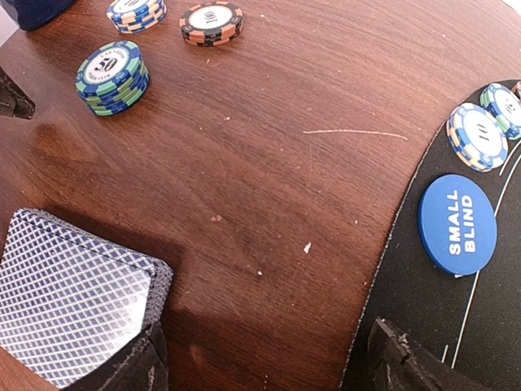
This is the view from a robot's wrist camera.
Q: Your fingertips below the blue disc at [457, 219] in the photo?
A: Yes.
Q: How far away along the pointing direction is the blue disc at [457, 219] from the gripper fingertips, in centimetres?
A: Approximately 3.0 cm.
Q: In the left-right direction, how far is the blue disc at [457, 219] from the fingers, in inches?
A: Roughly 3.4 in right for the blue disc at [457, 219].
